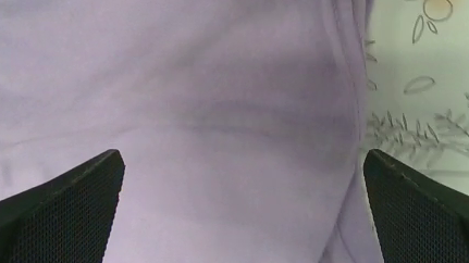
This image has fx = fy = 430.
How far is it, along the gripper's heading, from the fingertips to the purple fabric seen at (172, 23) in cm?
about 7.1 centimetres

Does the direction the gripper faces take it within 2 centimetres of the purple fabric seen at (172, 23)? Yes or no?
no

